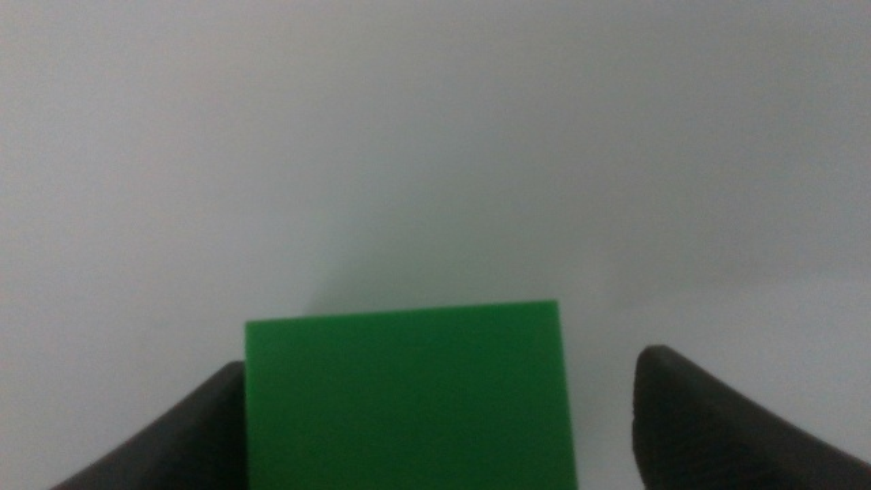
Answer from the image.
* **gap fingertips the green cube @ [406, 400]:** 0.6 in
